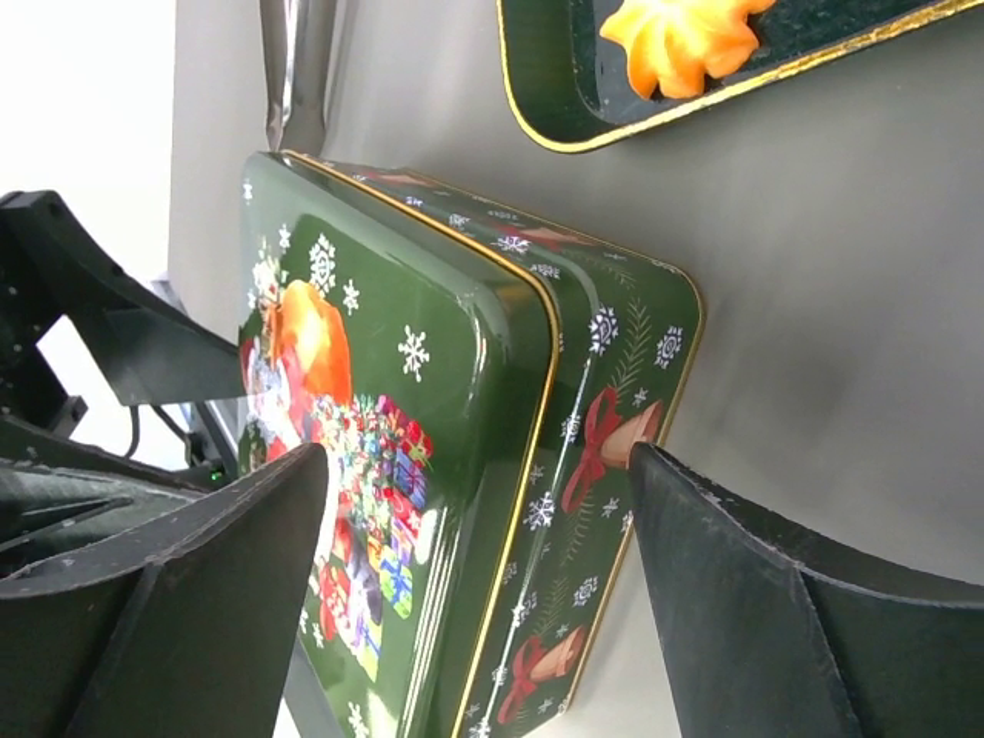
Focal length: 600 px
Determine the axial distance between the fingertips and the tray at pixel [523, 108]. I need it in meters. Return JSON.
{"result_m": 0.085}

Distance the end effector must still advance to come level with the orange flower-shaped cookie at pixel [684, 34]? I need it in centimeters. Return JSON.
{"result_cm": 7.0}

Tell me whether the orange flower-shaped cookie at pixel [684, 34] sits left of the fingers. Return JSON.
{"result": false}

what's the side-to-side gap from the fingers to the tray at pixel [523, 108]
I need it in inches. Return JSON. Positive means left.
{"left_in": -0.5}

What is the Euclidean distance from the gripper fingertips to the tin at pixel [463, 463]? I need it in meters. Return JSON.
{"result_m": 0.020}

